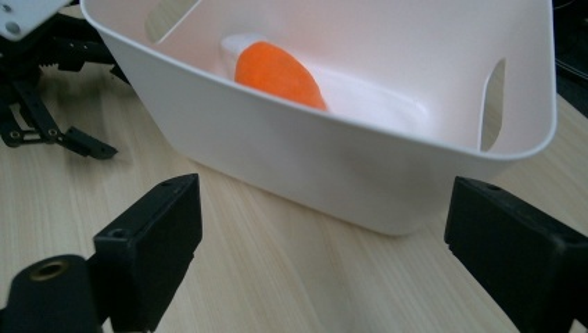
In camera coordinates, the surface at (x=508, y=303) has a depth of 72 mm.
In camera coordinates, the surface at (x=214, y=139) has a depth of 209 mm.
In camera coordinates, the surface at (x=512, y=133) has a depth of 170 mm.
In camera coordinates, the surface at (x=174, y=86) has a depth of 169 mm.
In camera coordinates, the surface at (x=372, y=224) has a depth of 237 mm.
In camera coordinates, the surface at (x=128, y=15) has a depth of 199 mm.
